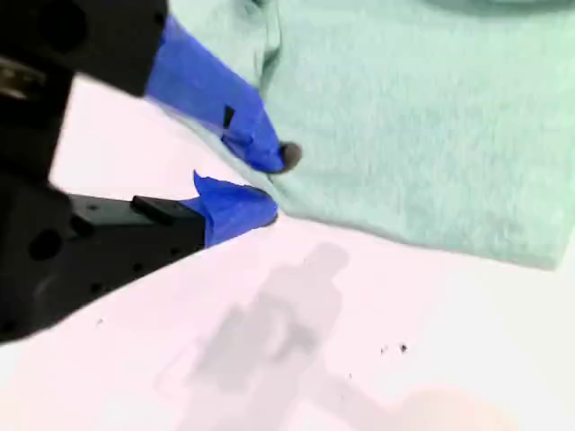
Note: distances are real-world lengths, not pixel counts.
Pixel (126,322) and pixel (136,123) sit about 14.9 centimetres from each other.
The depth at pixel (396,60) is 20.5 centimetres.
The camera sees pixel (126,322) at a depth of 21.5 centimetres.
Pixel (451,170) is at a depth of 17.0 centimetres.
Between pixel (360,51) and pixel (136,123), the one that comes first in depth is pixel (360,51).
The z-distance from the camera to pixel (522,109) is 16.9 centimetres.
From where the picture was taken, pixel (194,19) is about 27.9 centimetres away.
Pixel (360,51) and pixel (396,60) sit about 2.3 centimetres from each other.
